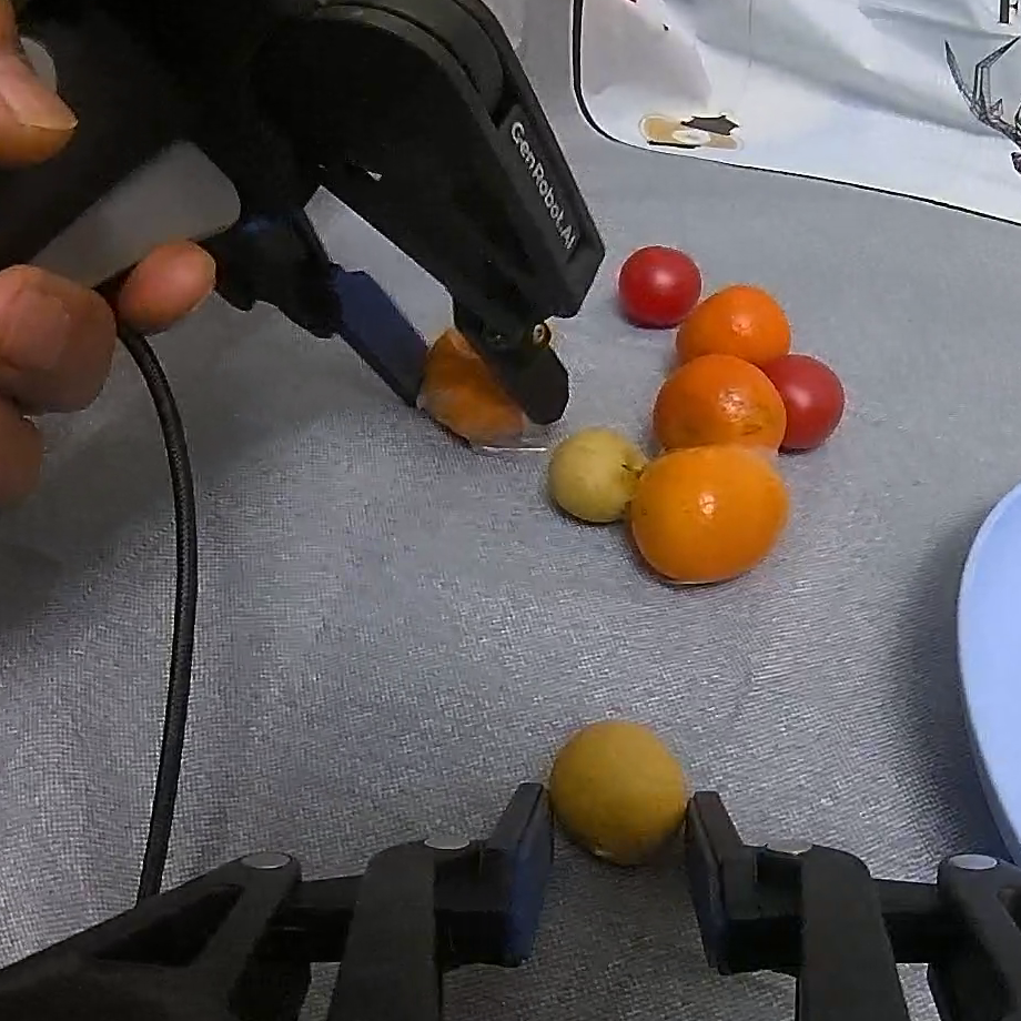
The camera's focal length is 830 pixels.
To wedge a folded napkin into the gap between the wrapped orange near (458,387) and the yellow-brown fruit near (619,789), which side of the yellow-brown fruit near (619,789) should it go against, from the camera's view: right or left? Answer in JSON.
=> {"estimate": "left"}
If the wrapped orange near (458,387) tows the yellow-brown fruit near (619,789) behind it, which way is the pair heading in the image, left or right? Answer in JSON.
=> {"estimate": "left"}
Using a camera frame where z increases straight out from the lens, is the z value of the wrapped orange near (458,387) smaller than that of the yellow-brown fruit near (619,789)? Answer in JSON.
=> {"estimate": "no"}
